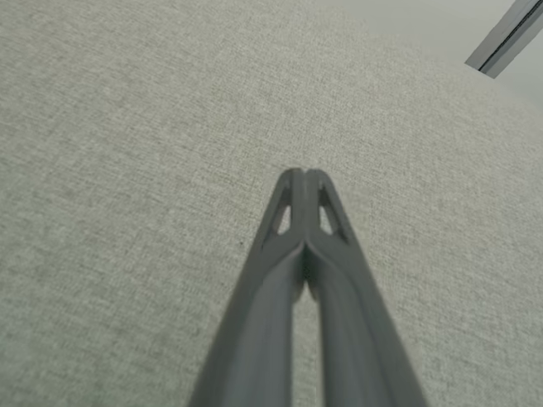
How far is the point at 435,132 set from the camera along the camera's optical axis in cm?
25.3

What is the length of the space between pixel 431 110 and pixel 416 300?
0.152 meters

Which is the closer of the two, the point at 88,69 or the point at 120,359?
the point at 120,359

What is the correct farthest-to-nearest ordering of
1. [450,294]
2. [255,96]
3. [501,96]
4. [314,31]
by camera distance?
[501,96] → [314,31] → [255,96] → [450,294]

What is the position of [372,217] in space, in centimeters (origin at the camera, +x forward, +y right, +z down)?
(19.3, 4.8, 0.6)

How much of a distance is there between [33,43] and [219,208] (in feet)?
0.384

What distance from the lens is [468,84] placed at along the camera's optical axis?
324 millimetres

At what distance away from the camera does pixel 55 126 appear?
0.166 m

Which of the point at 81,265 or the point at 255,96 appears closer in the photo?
the point at 81,265

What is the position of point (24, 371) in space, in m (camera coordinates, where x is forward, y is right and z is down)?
(0.124, -0.068, 0.046)

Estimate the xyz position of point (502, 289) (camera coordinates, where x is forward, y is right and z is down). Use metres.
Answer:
(0.194, 0.113, 0.043)

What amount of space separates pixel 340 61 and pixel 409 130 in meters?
0.069

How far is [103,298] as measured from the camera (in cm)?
13.9

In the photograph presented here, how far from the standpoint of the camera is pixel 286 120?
21.2 cm

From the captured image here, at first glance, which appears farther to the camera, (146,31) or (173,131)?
(146,31)

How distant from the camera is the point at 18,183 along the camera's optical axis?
15.0 cm

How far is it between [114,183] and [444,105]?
23.3cm

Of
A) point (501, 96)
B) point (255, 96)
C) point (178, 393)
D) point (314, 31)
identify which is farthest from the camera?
point (501, 96)

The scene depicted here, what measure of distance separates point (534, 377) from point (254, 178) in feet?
0.493

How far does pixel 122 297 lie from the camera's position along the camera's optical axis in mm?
141

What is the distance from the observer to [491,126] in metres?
0.289

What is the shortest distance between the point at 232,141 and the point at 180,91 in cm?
3.8

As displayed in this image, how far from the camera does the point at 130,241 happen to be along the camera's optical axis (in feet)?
0.494
